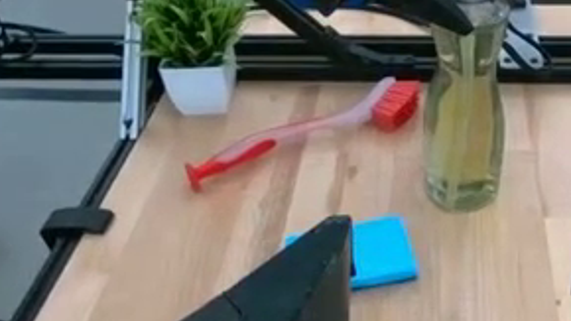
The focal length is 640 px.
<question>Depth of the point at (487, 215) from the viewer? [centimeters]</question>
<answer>Approximately 56.2 cm.</answer>
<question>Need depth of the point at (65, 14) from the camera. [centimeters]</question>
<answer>Approximately 279.3 cm.</answer>
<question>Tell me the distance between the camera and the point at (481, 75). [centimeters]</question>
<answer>Approximately 48.1 cm.</answer>
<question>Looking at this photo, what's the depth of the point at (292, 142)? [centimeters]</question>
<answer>Approximately 68.1 cm.</answer>
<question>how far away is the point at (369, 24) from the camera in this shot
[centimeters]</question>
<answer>Approximately 82.2 cm.</answer>
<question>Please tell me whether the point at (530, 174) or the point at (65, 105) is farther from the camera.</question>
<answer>The point at (65, 105).</answer>
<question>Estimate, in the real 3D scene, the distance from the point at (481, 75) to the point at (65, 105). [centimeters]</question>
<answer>Approximately 208.2 cm.</answer>
